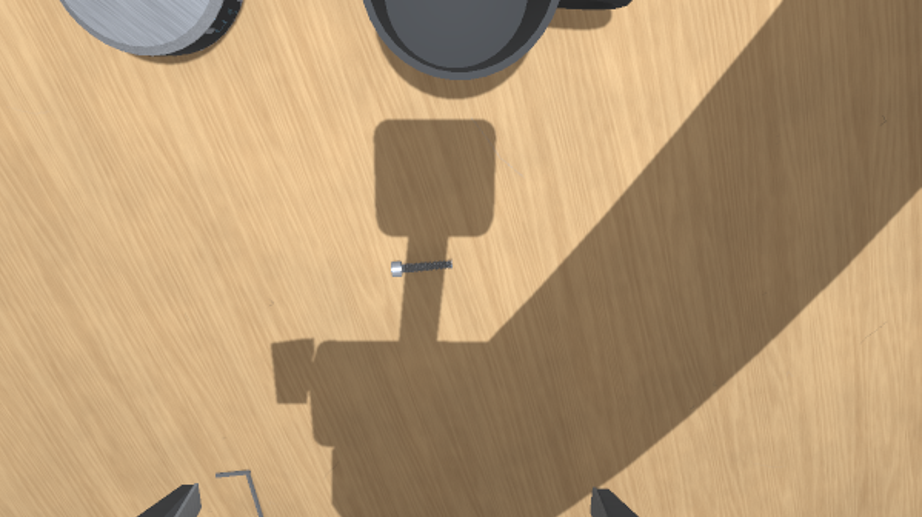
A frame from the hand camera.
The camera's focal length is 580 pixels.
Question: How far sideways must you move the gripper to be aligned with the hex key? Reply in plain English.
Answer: Seen from the wrist camera, the hex key is offset from the fingertips by 118 millimeters to the left.

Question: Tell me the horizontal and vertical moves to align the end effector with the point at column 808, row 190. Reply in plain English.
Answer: The end effector points straight at the point at column 808, row 190 after shifting 219 millimeters to the right and 40 millimeters up.

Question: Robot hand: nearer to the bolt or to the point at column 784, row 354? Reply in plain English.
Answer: Of the bolt and the point at column 784, row 354, the one closer to the gripper's fingertips is the bolt.

